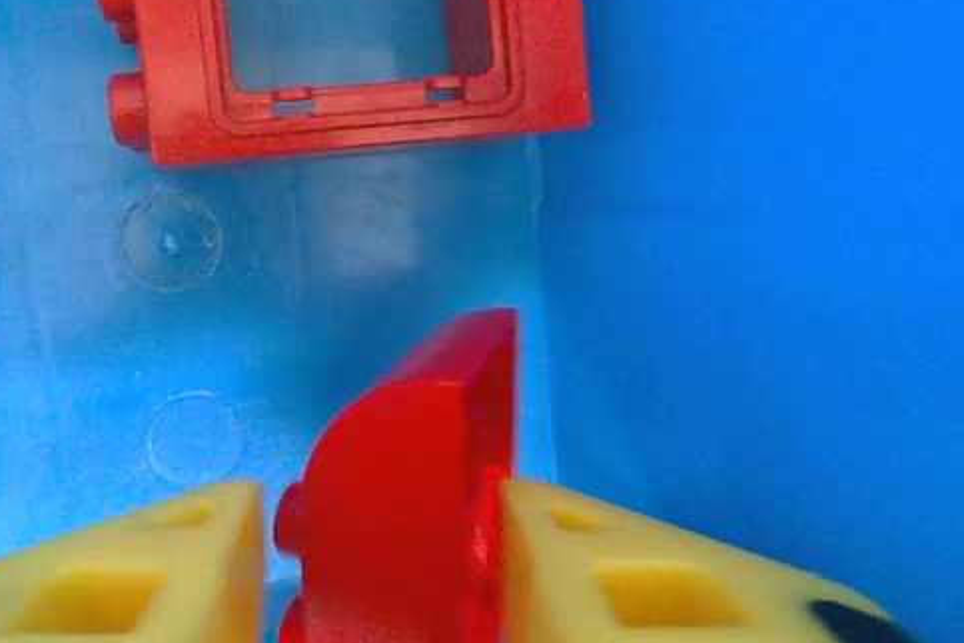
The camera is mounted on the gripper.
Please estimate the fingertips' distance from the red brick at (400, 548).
0.3 in
